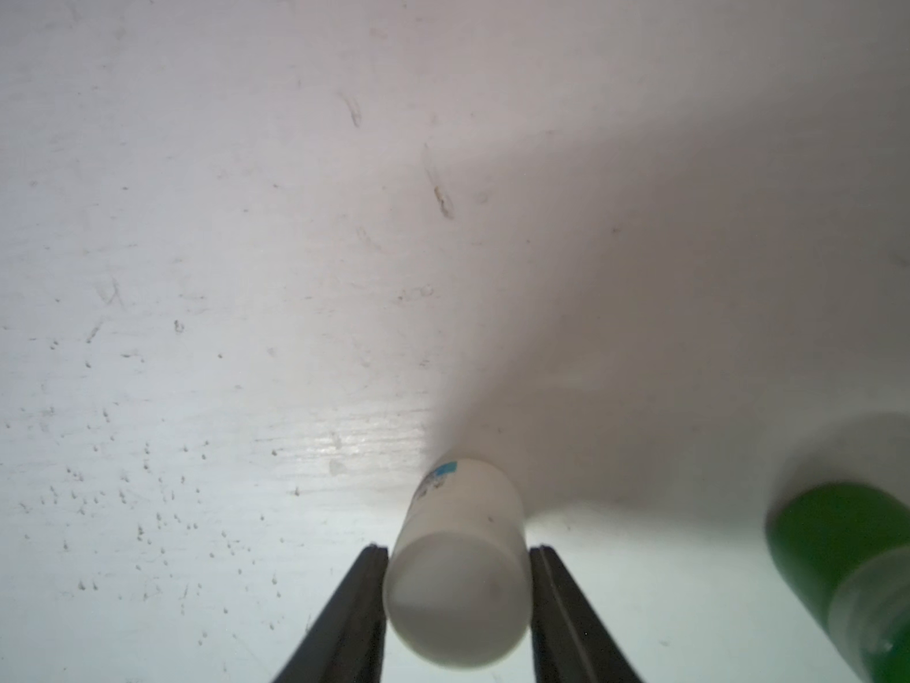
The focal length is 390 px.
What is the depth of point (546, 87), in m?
0.091
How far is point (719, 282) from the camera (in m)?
0.095
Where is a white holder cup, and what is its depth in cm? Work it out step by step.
Position in the image: (458, 584)
Edge pixels: (389, 563), (528, 563)
Size in pixels = 528 - 389 = 139 px
True size ~ 3.1 cm
Depth = focal length * true size / size in pixels = 390 * 3.1 / 139 = 8.7 cm
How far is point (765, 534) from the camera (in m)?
0.107
